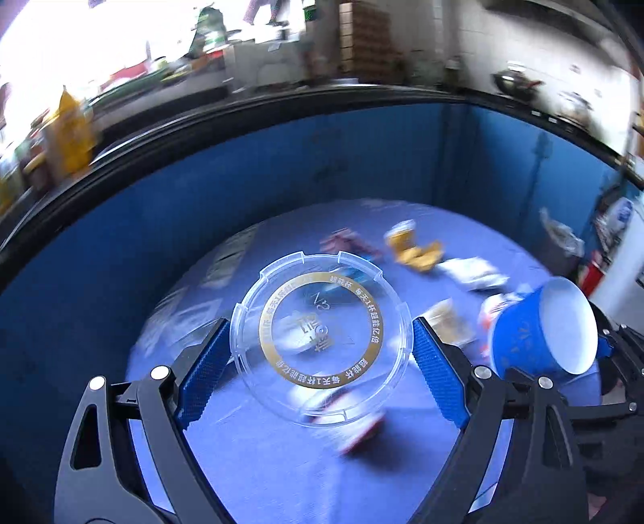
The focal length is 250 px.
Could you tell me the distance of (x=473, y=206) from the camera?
1.271 meters

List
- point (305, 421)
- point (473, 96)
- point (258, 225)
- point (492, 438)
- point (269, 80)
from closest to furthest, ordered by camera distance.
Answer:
1. point (492, 438)
2. point (305, 421)
3. point (258, 225)
4. point (269, 80)
5. point (473, 96)

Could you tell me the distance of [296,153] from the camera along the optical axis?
0.432m

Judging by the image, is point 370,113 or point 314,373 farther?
point 370,113

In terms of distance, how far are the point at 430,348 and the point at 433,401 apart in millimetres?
135

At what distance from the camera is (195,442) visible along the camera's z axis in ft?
0.508

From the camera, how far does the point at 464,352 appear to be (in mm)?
208

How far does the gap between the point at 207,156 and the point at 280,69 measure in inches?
26.98

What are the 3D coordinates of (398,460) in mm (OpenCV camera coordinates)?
(62, 160, 143)

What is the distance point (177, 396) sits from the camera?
60 mm

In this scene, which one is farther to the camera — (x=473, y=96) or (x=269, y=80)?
(x=473, y=96)

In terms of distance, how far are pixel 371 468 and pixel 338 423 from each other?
0.348ft

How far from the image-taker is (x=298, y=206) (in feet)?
1.631

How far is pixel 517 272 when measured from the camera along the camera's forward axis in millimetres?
278

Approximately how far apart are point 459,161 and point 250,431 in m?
1.494

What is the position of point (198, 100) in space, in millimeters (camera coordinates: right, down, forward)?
(-418, -540, 644)

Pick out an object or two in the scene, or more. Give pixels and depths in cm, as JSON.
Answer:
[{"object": "round table", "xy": [250, 456], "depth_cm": 15.0}]

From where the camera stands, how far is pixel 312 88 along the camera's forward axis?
475mm
